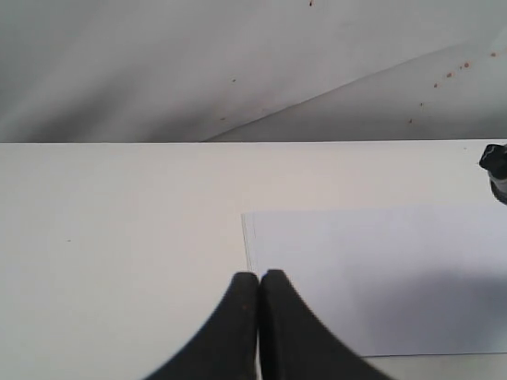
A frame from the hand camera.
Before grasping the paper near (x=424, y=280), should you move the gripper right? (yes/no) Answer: Yes.
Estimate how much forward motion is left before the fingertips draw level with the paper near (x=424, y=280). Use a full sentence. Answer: Measured along the approach axis, the fingertips are short of the paper near (x=424, y=280) by 30.1 cm.
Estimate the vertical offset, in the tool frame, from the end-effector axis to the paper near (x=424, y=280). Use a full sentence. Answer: The gripper's vertical error to the paper near (x=424, y=280), expressed in its own frame, is 16.4 cm down.
